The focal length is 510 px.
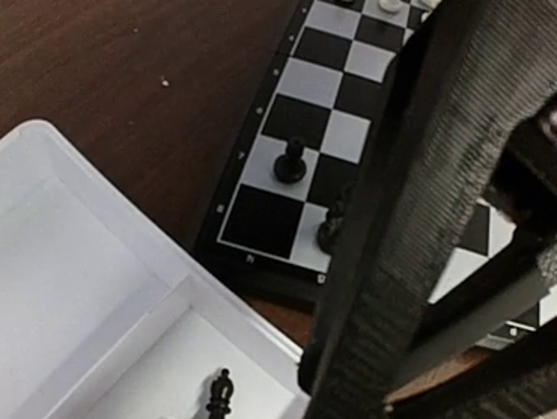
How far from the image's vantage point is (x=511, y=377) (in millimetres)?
65

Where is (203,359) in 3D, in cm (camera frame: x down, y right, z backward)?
(6.2, -3.2, -20.5)

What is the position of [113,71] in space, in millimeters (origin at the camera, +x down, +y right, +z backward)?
(-82, -100, -287)

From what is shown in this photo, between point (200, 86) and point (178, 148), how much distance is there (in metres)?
0.047

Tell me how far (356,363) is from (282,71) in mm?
236

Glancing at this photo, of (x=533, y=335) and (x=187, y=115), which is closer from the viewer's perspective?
(x=533, y=335)

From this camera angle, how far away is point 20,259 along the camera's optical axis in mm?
216

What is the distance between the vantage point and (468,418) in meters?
0.066

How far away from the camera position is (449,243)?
59mm

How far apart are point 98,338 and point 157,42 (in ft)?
0.614

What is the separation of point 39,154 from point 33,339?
8.5 cm

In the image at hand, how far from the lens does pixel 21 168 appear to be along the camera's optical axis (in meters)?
0.220

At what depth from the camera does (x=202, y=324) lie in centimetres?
21.3

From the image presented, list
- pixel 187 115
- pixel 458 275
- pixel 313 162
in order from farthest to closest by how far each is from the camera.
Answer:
1. pixel 187 115
2. pixel 313 162
3. pixel 458 275

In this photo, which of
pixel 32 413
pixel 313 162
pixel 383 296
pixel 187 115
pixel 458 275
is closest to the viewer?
pixel 383 296

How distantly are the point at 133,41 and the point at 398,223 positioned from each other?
0.286 meters

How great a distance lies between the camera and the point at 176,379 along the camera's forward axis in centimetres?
19.9

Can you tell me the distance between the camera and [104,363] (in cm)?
17.5

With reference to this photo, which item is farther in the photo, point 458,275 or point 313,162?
point 313,162

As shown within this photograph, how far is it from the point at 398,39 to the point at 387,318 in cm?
28.5

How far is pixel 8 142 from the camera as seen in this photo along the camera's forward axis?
0.203m

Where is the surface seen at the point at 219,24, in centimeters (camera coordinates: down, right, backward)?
(-12.1, -4.1, -31.9)

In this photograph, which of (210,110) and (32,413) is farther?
(210,110)
